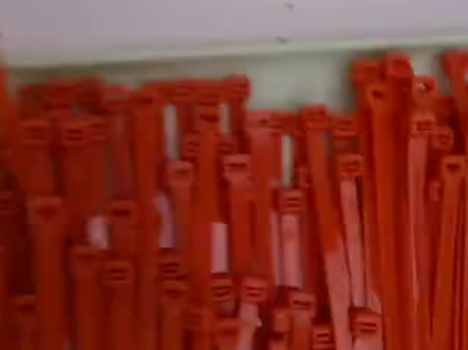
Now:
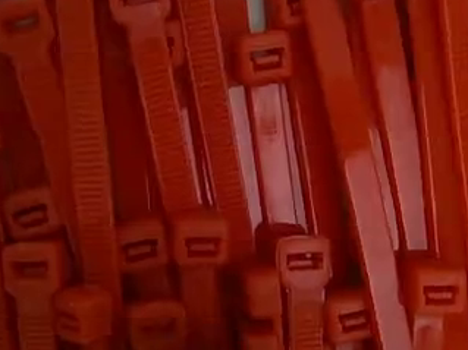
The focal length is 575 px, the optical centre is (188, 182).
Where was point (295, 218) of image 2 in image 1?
[297, 282]
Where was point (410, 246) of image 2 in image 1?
[355, 302]
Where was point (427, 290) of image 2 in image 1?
[362, 325]
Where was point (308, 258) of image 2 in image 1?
[304, 304]
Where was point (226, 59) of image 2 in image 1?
[271, 199]
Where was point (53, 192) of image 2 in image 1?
[185, 257]
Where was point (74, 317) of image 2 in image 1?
[190, 319]
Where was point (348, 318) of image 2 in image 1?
[321, 336]
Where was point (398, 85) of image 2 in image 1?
[354, 221]
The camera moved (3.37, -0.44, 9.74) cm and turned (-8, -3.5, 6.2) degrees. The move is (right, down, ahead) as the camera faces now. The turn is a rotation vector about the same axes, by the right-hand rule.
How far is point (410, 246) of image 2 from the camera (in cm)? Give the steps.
Same point in image 1: (355, 302)
Lens distortion: small
Corrected for the turn = (355, 302) rotated by (8, 3.5, -6.2) degrees = (398, 201)
Parallax in y = 201 - 246 = -45 px
Pixels from centre = 201 - 182 = 19 px
Depth = (focal length * move down - pixels from centre * move ahead) / parallax = (575 * (-0.44) - 19 * 9.74) / (-45) = (-253 - 185.06) / (-45) = -438.06 / (-45) = 9.7 cm
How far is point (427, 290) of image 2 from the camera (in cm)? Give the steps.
Same point in image 1: (362, 325)
Lens distortion: small
Corrected for the turn = (362, 325) rotated by (8, 3.5, -6.2) degrees = (407, 223)
Parallax in y = 223 - 290 = -67 px
Pixels from centre = 223 - 182 = 41 px
Depth = (focal length * move down - pixels from centre * move ahead) / parallax = (575 * (-0.44) - 41 * 9.74) / (-67) = (-253 - 399.34) / (-67) = -652.34 / (-67) = 9.7 cm
